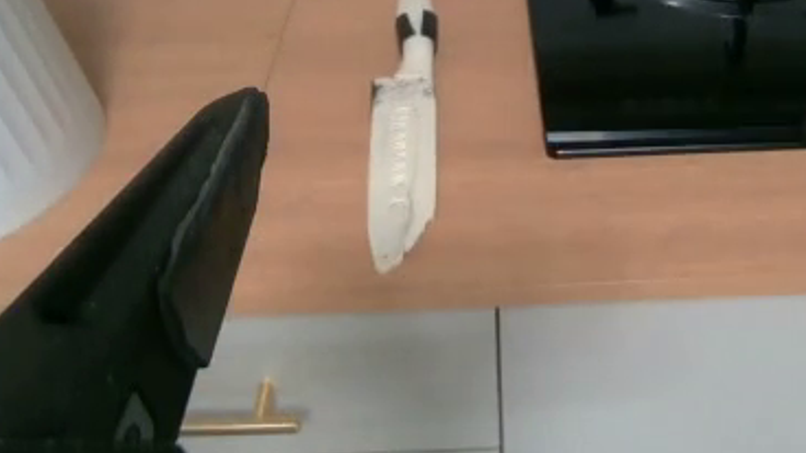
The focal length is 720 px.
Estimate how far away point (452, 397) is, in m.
0.45
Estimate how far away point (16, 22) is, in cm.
35.8
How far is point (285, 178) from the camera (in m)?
0.38
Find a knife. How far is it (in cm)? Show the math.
Position in the image: (399, 136)
Endpoints: (371, 128), (436, 128)
Size in the image = 436 - 371 = 65 px
Actual size ≈ 3.7 cm
Depth = focal length × actual size / size in the image = 720 × 3.7 / 65 = 41.0 cm
